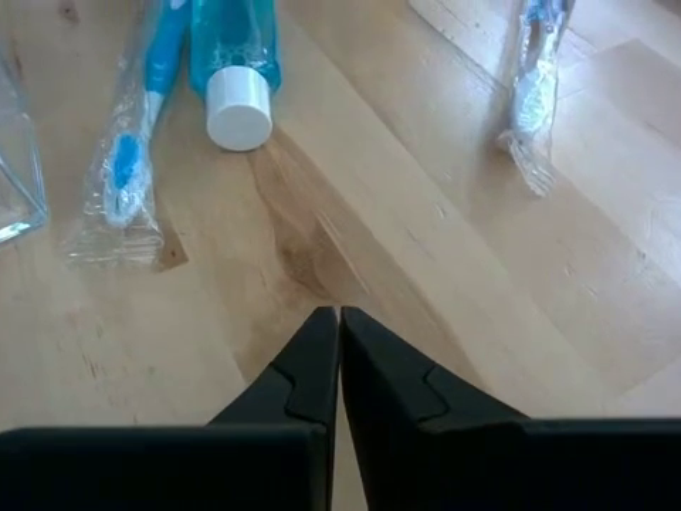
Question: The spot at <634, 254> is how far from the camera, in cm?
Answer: 15.7 cm.

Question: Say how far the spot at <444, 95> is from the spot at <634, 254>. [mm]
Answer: 90 mm.

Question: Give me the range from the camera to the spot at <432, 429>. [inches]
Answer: 2.3 in.

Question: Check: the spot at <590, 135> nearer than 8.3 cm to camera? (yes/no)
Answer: No.

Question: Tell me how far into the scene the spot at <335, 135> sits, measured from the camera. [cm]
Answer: 17.5 cm.

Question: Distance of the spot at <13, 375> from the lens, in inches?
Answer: 4.7 in.

